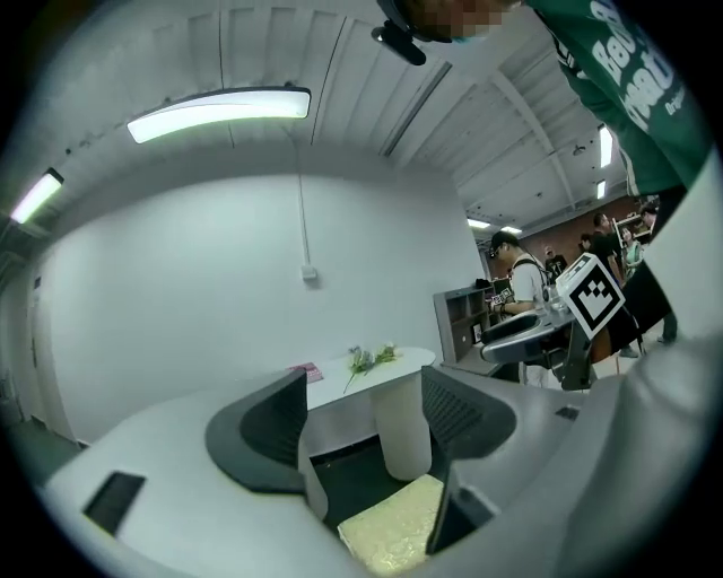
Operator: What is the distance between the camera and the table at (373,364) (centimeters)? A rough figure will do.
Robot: Around 81 centimetres
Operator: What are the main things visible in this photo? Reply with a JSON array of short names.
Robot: ["gripper jaws", "table", "flowers", "ceiling lights", "wall", "shelf unit", "black-and-white square marker", "people"]
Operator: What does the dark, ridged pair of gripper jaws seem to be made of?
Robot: They seem to be made of black plastic or rubber.
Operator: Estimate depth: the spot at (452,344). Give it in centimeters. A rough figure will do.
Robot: Around 129 centimetres
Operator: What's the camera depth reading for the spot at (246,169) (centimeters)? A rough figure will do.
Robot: Around 104 centimetres
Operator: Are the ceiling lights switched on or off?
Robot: Switched on
